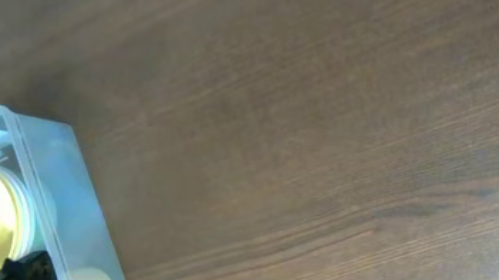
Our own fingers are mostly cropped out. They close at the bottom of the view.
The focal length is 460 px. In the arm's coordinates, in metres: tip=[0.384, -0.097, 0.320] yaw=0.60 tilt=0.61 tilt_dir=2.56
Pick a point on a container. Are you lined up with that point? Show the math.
Container: at (47, 161)
Going straight down, the gripper lands at: (375, 192)
Offset right in the image ≈ -0.299 m
Offset up in the image ≈ 0.025 m
Image right, in the arm's axes = (cos(yaw), sin(yaw)) = (cos(0.60), sin(0.60)) = (0.825, 0.565)
Image up, in the arm's axes = (-sin(yaw), cos(yaw)) = (-0.565, 0.825)
Move = offset right * image right + offset up * image up = -0.299 * (0.825, 0.565) + 0.025 * (-0.565, 0.825) = (-0.261, -0.148) m
Target = tip + move = (0.384, -0.097) + (-0.261, -0.148) = (0.123, -0.245) m
Length of the move = sqrt((-0.261)^2 + (-0.148)^2) = 0.300 m
Lined up (within 0.02 m)? 0.300 >= 0.02, so no
